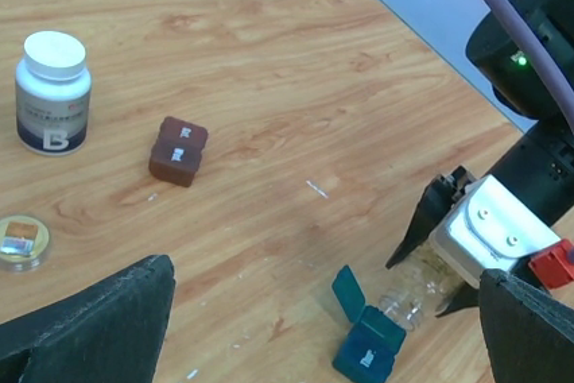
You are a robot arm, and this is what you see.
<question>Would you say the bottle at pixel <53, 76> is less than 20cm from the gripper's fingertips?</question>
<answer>Nope.</answer>
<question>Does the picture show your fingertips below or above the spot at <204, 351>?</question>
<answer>Above.</answer>
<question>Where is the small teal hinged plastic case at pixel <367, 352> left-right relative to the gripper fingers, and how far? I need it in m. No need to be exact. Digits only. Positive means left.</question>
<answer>-0.03</answer>
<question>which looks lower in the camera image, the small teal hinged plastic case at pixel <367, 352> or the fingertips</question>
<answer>The small teal hinged plastic case at pixel <367, 352>.</answer>
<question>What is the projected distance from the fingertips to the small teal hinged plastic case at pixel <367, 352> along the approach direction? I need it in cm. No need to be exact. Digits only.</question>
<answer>9</answer>
